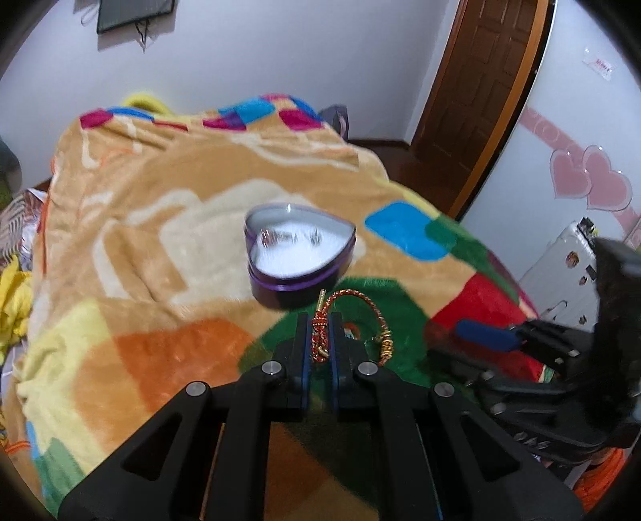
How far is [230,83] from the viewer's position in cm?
102.5

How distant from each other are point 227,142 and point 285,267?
24.5 cm

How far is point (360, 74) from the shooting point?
4.344 feet

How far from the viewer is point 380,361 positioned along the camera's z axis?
0.482 ft

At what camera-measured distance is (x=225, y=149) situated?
0.303m

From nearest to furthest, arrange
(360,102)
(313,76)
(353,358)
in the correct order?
(353,358) → (313,76) → (360,102)

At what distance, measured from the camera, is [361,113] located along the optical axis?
1.599m

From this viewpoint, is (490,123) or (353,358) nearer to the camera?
(353,358)

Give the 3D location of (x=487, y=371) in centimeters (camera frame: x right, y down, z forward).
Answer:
(9.7, 6.6, 10.9)

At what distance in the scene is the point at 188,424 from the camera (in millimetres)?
49

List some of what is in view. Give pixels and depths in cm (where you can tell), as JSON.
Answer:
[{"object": "white case", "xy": [569, 261]}, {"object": "brown door", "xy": [473, 80], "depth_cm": 119.3}, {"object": "purple heart-shaped tin", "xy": [301, 257], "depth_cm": 20.5}]

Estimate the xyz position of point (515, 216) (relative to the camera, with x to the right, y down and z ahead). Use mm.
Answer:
(890, -191, 859)

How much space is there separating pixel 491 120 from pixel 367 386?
1.931m

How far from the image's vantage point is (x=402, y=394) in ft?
0.213

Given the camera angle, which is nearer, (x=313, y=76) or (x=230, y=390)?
(x=230, y=390)

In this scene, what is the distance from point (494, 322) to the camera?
19.9 centimetres

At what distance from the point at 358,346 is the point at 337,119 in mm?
1454

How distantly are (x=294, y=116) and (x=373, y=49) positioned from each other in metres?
1.219
